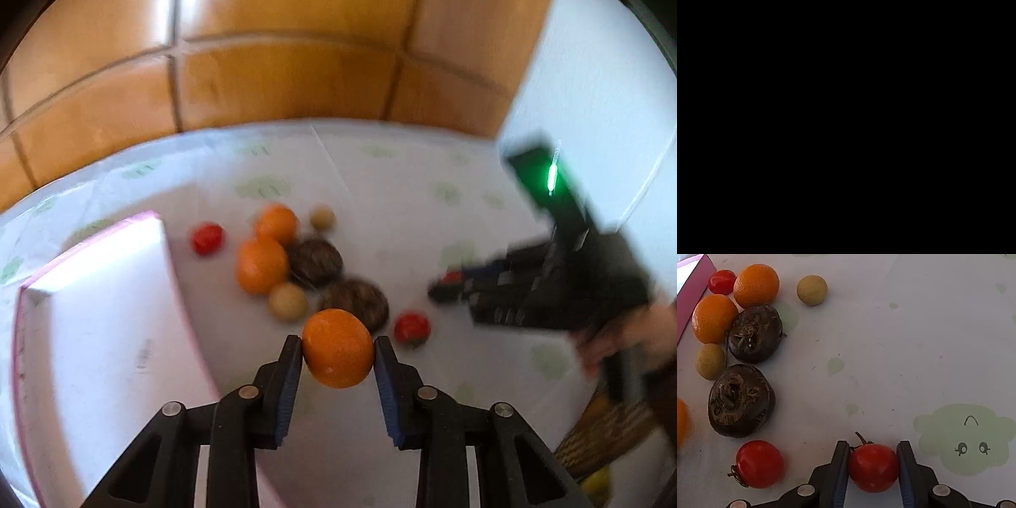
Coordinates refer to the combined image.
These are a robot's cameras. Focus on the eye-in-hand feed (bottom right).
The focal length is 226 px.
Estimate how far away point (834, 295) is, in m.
0.165
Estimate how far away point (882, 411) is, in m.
0.132
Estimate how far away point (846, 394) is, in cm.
13.7
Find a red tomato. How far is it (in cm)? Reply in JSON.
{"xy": [873, 468], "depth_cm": 10.0}
